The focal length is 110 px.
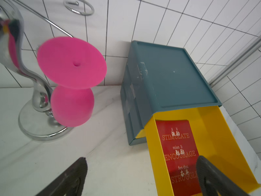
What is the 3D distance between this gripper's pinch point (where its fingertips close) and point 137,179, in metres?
0.283

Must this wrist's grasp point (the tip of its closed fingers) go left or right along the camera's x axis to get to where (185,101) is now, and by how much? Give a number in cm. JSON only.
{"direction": "right", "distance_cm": 10.8}

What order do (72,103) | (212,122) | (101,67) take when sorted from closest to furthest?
(101,67) < (72,103) < (212,122)

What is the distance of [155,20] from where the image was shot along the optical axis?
1.054 feet

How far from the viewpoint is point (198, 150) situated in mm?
245

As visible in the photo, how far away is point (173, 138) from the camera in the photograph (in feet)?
0.794

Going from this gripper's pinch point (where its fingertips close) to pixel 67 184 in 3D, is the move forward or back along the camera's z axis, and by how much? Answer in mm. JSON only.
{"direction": "back", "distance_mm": 21}

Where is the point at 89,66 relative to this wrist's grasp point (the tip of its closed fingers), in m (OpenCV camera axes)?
(-0.059, -0.089, 0.051)

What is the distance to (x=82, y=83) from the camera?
13.5cm

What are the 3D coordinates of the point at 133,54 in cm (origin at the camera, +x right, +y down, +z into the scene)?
(0.9, -10.2, 27.4)

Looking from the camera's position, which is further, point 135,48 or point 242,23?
point 242,23

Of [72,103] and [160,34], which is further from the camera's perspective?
[160,34]

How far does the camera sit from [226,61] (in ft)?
1.756

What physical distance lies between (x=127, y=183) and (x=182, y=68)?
332 mm

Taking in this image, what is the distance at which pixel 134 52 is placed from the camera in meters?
0.271

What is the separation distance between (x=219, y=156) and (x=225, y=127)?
0.219ft

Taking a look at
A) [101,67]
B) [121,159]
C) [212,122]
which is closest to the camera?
[101,67]

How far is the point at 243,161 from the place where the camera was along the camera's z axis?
0.208 m

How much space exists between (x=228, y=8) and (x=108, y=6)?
0.376 metres

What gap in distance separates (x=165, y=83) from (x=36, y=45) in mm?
351

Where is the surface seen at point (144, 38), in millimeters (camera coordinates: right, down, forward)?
(49, -184, 358)

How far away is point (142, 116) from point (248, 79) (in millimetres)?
632

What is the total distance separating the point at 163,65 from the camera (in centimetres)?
26.7

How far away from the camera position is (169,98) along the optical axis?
21.3cm

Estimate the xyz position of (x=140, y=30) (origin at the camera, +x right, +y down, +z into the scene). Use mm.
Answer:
(33, -194, 336)

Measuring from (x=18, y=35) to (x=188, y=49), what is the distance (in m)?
0.487

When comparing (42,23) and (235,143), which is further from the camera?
(42,23)
